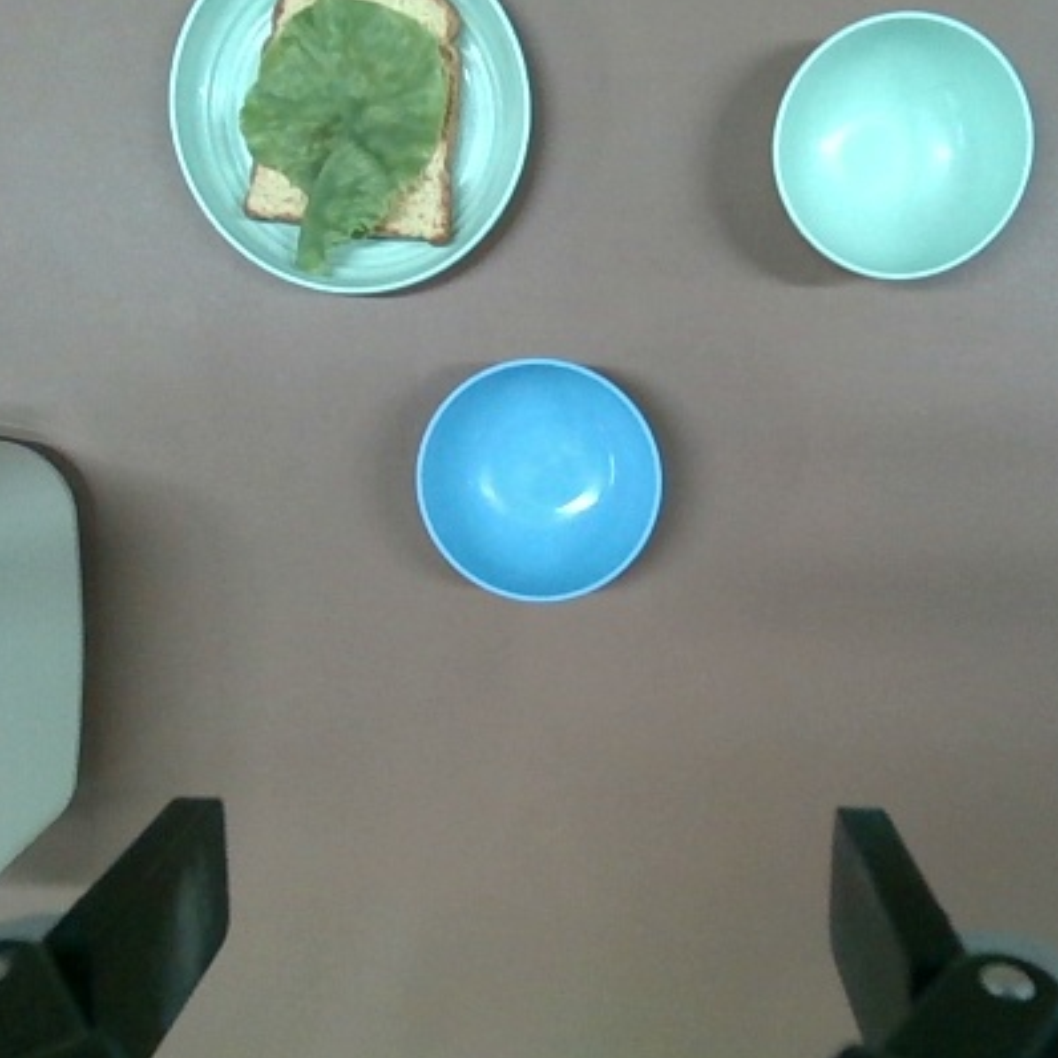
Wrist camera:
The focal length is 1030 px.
[request] How wide does the bowl located at (x=902, y=142) measure? Tell me briefly.
[reply] Somewhere near 134 millimeters.
[request] How far is the bowl located at (x=902, y=142) from me, looking through this camera? Tell me briefly.
[reply] That's 578 millimeters.
